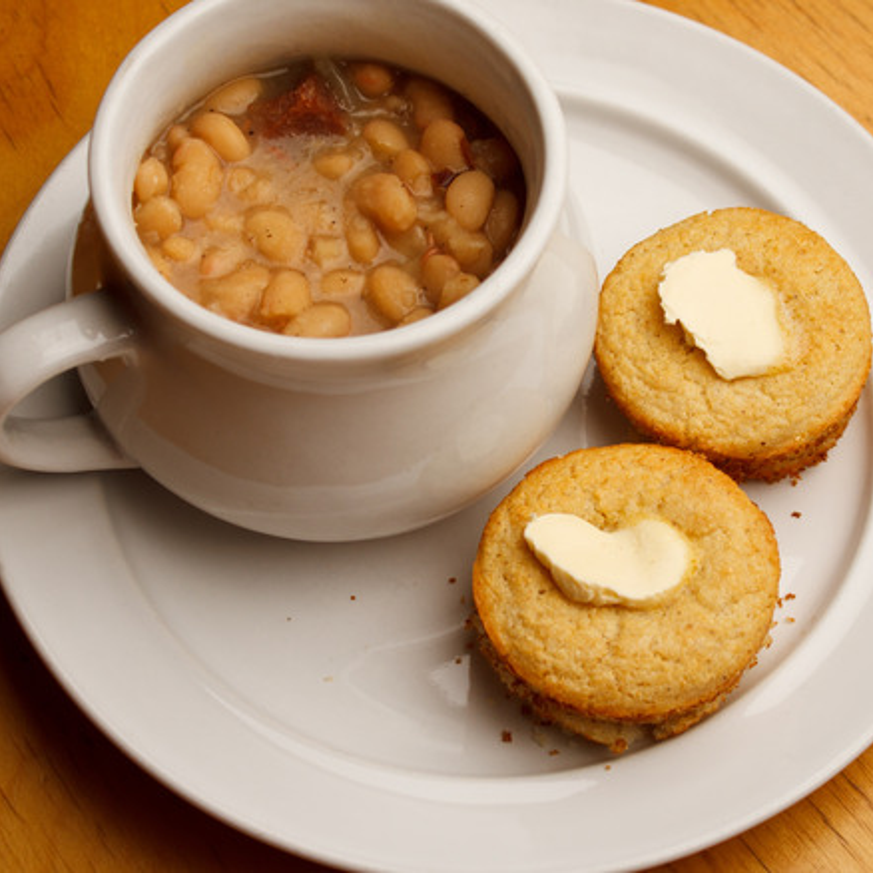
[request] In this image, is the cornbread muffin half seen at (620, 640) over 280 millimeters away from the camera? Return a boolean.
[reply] true
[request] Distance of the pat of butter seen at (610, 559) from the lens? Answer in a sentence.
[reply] The camera sees the pat of butter seen at (610, 559) at a depth of 46.1 centimeters.
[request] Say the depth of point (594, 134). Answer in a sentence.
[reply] From the viewpoint of this photo, point (594, 134) is 53.3 centimeters away.
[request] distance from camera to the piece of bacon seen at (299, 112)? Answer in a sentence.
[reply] The camera is separated from the piece of bacon seen at (299, 112) by 45.5 centimeters.
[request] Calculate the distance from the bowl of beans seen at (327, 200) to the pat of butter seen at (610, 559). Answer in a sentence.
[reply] Measured point to point, the bowl of beans seen at (327, 200) and the pat of butter seen at (610, 559) are 10.3 centimeters apart.
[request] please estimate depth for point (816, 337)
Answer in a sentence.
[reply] Looking through the camera, point (816, 337) is about 49.1 centimeters away.
